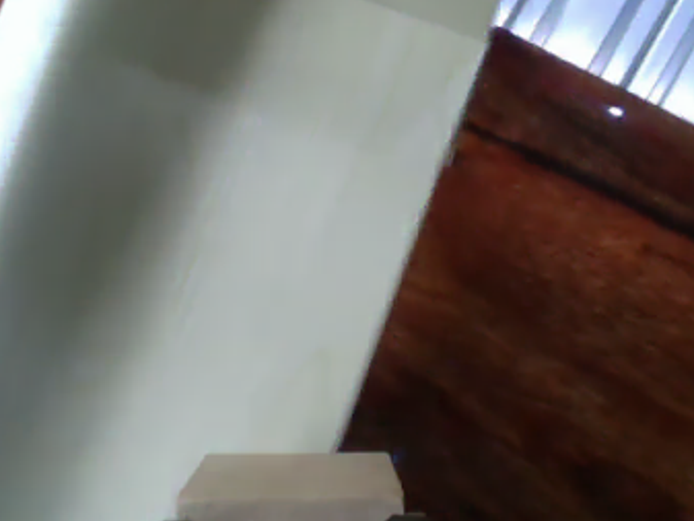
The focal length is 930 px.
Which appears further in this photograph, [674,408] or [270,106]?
[674,408]

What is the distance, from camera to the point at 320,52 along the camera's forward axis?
12.32 inches

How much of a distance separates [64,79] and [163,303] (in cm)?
8.5

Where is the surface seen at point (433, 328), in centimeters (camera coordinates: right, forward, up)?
(5.2, 56.3, -4.1)

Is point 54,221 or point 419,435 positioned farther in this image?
point 419,435

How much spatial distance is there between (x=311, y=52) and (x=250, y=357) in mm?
104

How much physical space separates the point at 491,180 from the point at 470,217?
0.026m

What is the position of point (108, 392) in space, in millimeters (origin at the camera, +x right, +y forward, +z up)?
(-80, 309, -44)

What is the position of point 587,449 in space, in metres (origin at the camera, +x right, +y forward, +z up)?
(0.141, 0.553, -0.111)

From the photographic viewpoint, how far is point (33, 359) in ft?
1.023

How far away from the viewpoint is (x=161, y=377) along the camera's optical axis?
30.9 cm

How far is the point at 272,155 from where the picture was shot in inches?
12.26

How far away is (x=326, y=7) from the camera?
0.314m

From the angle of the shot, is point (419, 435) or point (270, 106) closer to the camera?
point (270, 106)

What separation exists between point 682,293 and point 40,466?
39.2 centimetres

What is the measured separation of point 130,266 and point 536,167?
0.322 metres

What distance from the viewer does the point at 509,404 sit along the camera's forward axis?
557mm

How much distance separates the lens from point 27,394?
1.021 ft

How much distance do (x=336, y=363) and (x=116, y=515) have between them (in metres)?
0.090

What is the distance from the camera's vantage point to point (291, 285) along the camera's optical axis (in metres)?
0.308

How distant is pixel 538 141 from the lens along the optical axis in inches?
22.38
